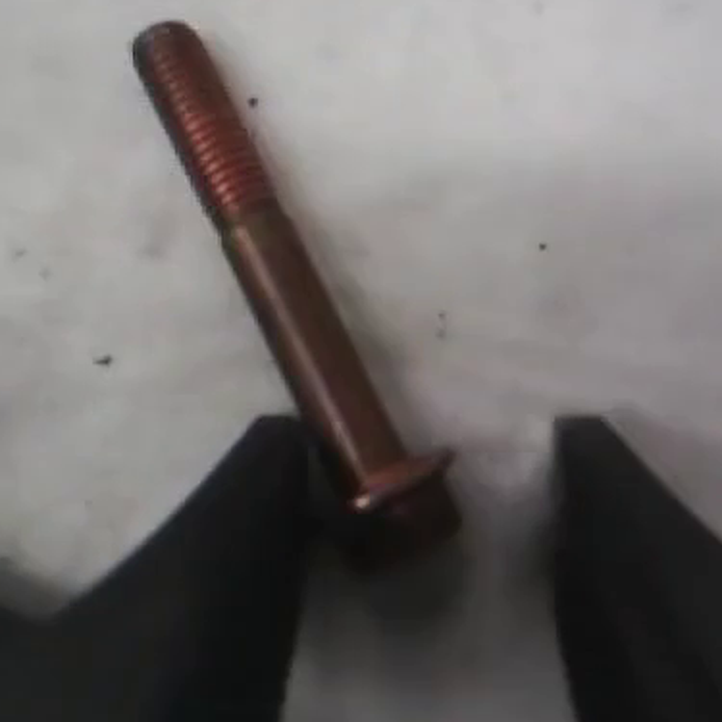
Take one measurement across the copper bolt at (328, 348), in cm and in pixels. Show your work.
Physical size ≈ 7.1 cm
Edge pixels: (196, 32), (413, 550)
Size in the image = √((413 - 196)² + (550 - 32)²) = 562 px
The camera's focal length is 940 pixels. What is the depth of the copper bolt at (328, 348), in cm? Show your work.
Distance = focal length · physical size / size in the image = 940 · 7.1 / 562 = 11.9 cm
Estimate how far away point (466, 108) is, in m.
0.13
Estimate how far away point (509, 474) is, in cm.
12.5
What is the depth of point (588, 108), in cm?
13.1
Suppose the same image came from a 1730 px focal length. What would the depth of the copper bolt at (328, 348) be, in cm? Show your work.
Distance = focal length · physical size / size in the image = 1730 · 7.1 / 562 = 21.9 cm
